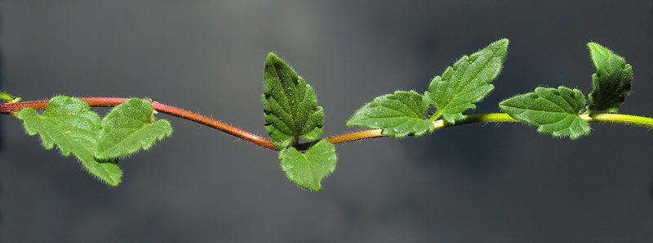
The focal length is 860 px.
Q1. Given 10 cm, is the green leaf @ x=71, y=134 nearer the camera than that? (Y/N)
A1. N.

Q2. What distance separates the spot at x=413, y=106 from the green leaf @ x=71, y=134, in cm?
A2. 6.1 cm.

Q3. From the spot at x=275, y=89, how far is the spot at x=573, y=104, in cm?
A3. 5.6 cm.

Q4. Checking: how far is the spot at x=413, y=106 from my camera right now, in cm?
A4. 15.7 cm.

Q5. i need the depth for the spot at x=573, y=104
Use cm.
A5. 16.1 cm.

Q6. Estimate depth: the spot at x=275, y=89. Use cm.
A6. 15.0 cm.

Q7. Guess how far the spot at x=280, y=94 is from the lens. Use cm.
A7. 15.1 cm.

